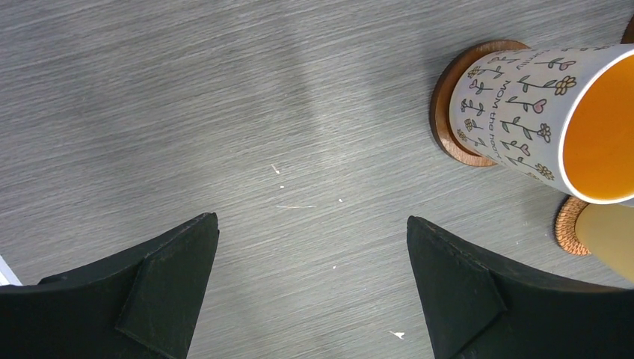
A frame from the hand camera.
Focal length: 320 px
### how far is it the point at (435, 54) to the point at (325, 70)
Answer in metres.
~0.094 metres

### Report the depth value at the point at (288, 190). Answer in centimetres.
~29.2 centimetres

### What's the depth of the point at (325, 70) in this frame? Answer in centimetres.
~26.1 centimetres

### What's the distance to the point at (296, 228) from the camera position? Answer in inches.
~12.0 inches

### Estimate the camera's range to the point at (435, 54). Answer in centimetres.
~27.0 centimetres

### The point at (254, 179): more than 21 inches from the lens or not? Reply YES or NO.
NO

